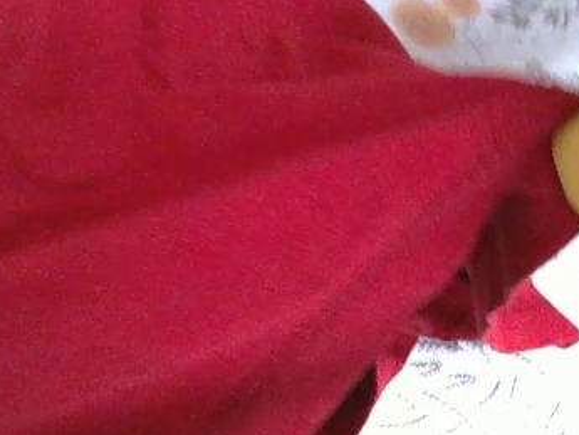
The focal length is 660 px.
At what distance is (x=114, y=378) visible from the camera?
0.695 ft

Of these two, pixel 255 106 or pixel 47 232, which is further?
pixel 255 106

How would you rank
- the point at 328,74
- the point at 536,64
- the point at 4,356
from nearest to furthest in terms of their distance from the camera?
the point at 4,356
the point at 328,74
the point at 536,64

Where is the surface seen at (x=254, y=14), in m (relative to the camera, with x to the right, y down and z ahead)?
(-0.018, -0.101, 0.328)

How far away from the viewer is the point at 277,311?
23.7cm

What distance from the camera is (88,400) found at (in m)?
0.207

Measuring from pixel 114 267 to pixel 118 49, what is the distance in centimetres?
10.8

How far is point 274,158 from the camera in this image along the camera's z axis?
0.266 meters

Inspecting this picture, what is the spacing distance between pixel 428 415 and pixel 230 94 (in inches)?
6.19

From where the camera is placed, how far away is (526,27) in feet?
1.358

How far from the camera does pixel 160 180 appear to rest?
0.255 metres

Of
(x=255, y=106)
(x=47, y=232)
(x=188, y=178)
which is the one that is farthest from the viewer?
(x=255, y=106)

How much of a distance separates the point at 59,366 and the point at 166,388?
0.116ft

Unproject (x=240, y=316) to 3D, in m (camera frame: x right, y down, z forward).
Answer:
(-0.018, 0.036, 0.234)

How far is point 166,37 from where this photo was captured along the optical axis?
0.301 meters

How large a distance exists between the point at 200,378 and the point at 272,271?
47mm

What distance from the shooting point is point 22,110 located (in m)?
0.256

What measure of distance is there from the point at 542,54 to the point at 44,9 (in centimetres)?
28.8

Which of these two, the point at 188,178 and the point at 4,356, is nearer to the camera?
the point at 4,356

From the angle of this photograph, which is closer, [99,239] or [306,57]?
[99,239]

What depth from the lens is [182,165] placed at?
26.2cm

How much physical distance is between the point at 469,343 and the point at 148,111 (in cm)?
16.9

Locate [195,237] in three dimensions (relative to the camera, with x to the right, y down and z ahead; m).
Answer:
(-0.035, 0.008, 0.243)
